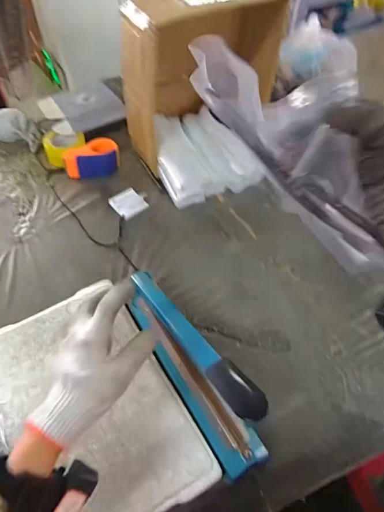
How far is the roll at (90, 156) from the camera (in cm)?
104.3
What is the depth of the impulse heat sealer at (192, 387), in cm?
57.7
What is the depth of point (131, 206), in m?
0.969
